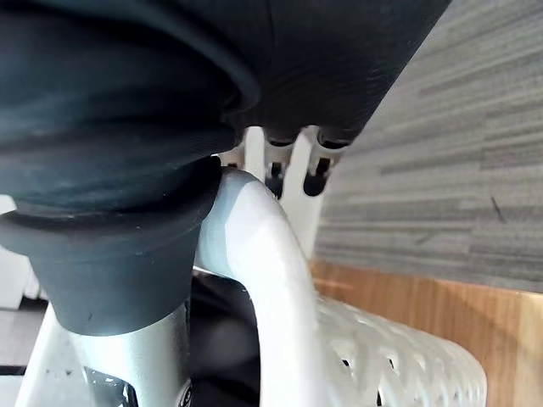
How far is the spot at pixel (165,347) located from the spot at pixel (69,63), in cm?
~7.8 cm
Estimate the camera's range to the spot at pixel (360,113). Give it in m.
~0.080 m
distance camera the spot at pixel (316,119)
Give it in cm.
~8.4 cm
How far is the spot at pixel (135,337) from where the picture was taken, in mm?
~74 mm
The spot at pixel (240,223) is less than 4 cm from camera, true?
no
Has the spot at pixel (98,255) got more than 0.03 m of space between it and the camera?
yes
